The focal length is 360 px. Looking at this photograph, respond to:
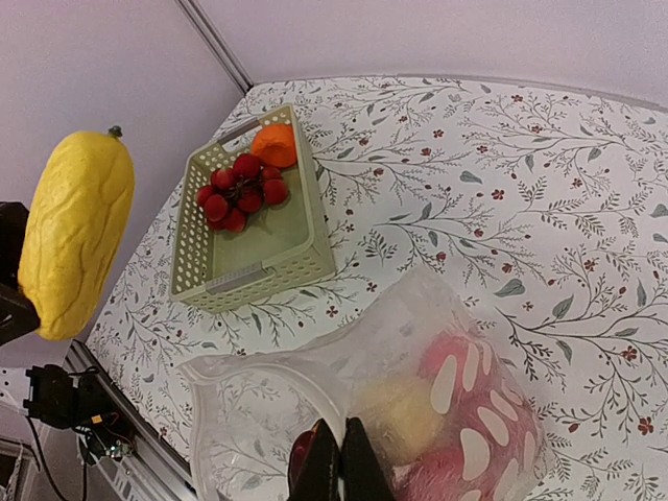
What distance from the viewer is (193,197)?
1.775ft

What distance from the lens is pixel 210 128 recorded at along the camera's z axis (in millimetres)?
799

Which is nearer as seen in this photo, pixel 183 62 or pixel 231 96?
pixel 183 62

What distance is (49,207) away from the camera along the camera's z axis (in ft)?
0.35

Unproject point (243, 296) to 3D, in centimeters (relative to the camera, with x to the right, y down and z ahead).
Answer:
(-11.8, 6.2, 44.6)

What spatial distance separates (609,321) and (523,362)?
0.338ft

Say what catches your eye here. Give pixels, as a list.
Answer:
- zipper [245,367]

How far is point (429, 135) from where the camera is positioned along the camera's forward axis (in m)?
0.50

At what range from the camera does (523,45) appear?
43.9 cm

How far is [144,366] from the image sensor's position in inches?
19.14

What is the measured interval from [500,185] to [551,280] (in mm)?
140

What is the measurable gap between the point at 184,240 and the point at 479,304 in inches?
15.65

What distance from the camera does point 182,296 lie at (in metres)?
0.41

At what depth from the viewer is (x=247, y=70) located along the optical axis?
78.4cm

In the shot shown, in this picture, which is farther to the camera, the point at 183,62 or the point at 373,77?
the point at 183,62

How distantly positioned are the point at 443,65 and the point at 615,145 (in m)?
0.32

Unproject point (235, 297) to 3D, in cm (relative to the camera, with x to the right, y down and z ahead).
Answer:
(-12.9, 6.3, 44.3)

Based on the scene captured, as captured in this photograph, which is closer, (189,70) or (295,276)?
(295,276)
